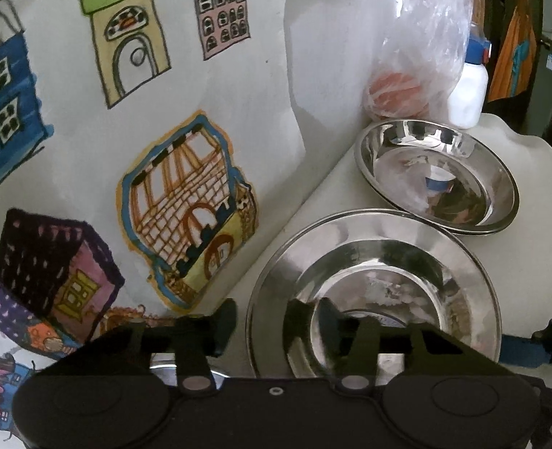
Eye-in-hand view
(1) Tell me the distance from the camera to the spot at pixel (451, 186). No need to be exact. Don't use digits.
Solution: twenty-two centimetres
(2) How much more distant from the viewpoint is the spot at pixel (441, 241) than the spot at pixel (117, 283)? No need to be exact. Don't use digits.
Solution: five centimetres
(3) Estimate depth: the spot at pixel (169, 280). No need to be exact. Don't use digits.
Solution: fourteen centimetres
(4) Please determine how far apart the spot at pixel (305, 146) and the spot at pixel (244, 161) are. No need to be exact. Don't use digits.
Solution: seven centimetres
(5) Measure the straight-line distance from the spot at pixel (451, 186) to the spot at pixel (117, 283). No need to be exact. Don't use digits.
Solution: twenty-seven centimetres
